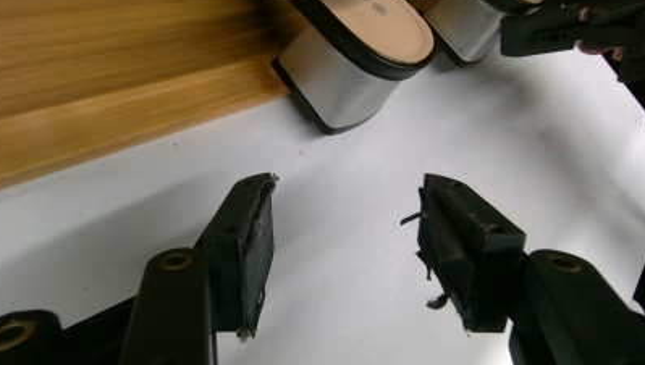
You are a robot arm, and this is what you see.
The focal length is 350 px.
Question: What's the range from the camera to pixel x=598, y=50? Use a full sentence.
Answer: In this image, the depth of pixel x=598, y=50 is roughly 0.211 m.

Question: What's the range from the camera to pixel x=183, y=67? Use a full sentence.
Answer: In this image, the depth of pixel x=183, y=67 is roughly 0.163 m.

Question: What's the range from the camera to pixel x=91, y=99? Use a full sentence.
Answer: In this image, the depth of pixel x=91, y=99 is roughly 0.133 m.

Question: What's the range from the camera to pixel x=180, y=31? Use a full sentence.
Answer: In this image, the depth of pixel x=180, y=31 is roughly 0.169 m.

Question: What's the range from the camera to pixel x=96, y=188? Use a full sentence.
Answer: In this image, the depth of pixel x=96, y=188 is roughly 0.131 m.

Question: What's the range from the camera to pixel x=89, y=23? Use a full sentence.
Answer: In this image, the depth of pixel x=89, y=23 is roughly 0.150 m.

